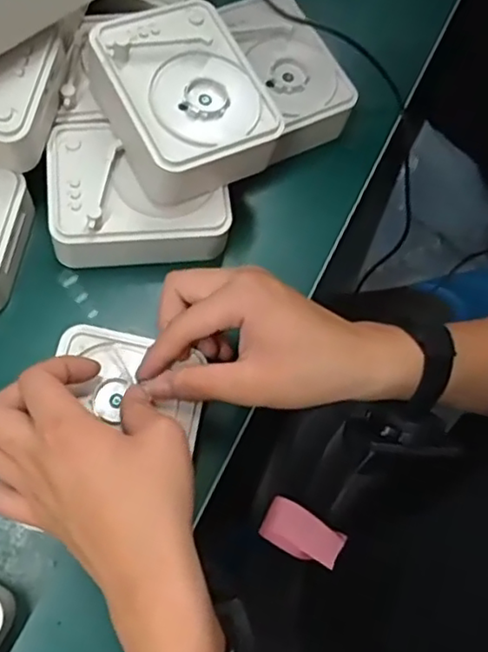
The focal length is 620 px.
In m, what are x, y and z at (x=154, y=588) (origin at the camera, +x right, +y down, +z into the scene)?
(-0.041, 0.120, 0.288)

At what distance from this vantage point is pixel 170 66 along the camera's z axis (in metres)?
0.407

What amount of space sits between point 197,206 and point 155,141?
6.0 centimetres

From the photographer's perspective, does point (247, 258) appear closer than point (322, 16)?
Yes

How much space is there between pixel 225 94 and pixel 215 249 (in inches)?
4.25

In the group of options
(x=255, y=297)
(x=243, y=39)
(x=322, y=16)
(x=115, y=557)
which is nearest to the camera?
(x=115, y=557)

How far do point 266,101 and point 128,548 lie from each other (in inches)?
11.56

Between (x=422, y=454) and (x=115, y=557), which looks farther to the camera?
(x=422, y=454)

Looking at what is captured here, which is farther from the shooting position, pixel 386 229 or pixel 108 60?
pixel 386 229

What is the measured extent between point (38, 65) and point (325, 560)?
412mm

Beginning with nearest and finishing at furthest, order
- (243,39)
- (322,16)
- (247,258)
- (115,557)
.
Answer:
(115,557)
(243,39)
(247,258)
(322,16)

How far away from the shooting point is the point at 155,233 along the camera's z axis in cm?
42.0

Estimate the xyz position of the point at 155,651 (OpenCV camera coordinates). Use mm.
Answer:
(-40, 145, 281)

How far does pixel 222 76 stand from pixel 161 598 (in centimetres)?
32.0

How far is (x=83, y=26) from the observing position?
0.458m

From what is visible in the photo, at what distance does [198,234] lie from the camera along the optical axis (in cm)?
42.7

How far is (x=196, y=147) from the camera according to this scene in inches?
15.42

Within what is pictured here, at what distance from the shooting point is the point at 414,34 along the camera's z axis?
1.840ft

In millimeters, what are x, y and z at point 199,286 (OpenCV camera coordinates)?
(-27, -24, 376)

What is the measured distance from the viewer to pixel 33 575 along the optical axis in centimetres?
38.3

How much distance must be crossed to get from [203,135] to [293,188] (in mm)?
146

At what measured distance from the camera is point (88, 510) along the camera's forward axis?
29.6 cm

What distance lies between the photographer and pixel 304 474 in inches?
23.34
